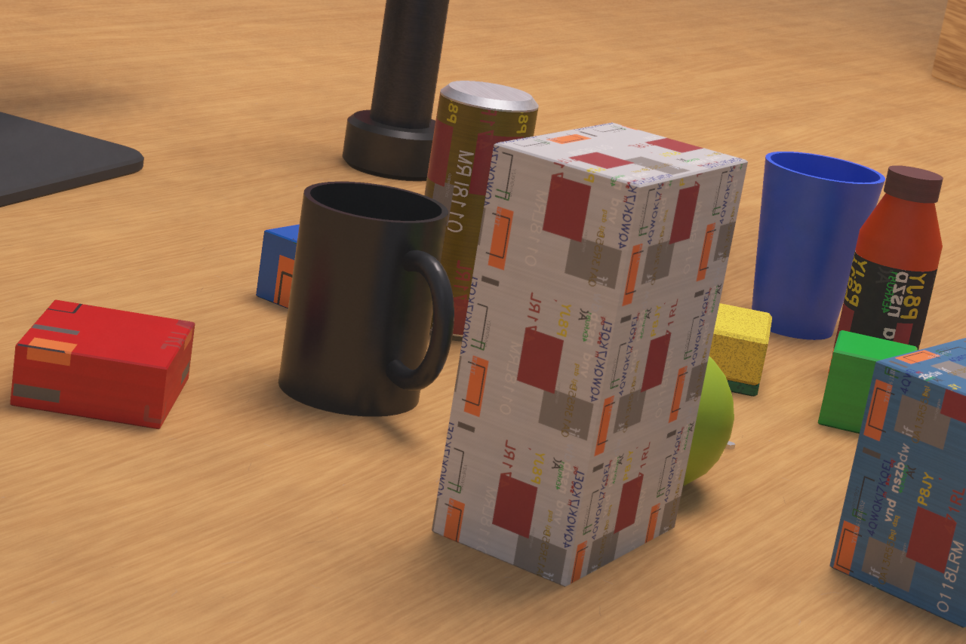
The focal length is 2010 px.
Of point 746,251 and the cup seen at 809,239, the one with the larger depth is point 746,251.
Between the bottle seen at 896,260 and the cup seen at 809,239, the distance is 0.087m.
From where the picture was taken, point 465,303 is about 1.078m away.
Between the bottle seen at 896,260 and the box seen at 103,364, the one lying at greater depth is the bottle.
Along the depth axis, point 857,161 lies beyond point 185,627 by 1.028m.
The distance between the lens and point 712,470 is 0.960m.
The estimated distance from the box seen at 103,364 to point 712,470 is 0.291m.
